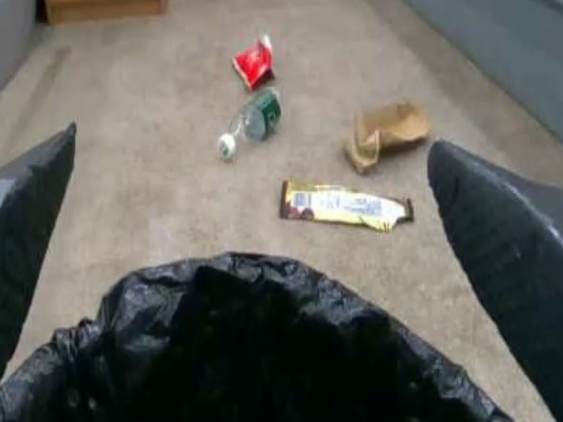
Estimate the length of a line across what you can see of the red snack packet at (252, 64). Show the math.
True size ≈ 9.4 cm
Endpoints: (239, 74), (271, 52)
Size in pixels = √((271 - 239)² + (74 - 52)²) = 39 px
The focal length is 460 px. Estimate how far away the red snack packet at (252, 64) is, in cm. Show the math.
Distance = focal length × true size / size in pixels = 460 × 9.4 / 39 = 110.9 cm
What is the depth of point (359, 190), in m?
0.798
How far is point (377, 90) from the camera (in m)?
1.077
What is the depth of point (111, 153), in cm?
93.3
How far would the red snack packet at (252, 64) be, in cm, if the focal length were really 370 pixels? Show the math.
Distance = focal length × true size / size in pixels = 370 × 9.4 / 39 = 89.2 cm
